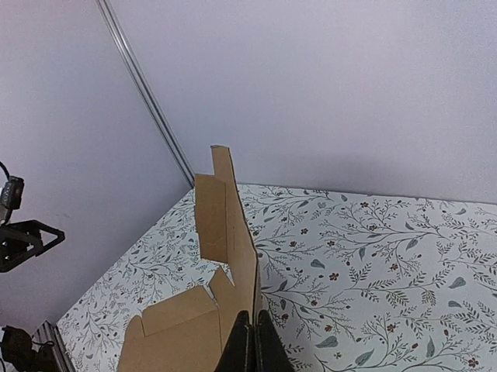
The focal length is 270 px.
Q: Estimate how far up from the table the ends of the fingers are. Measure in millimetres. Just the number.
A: 301
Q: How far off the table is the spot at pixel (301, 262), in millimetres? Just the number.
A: 0
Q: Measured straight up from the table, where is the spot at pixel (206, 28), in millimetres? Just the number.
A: 457
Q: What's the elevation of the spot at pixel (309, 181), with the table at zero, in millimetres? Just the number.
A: 24
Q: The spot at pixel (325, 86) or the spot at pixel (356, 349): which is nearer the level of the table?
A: spot at pixel (356, 349)
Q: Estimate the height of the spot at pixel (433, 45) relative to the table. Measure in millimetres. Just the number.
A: 310
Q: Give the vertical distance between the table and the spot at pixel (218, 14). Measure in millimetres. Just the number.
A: 473
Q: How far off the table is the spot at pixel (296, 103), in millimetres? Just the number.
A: 229
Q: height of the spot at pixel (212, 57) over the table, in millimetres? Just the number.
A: 385
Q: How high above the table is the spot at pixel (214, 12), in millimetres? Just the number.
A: 481
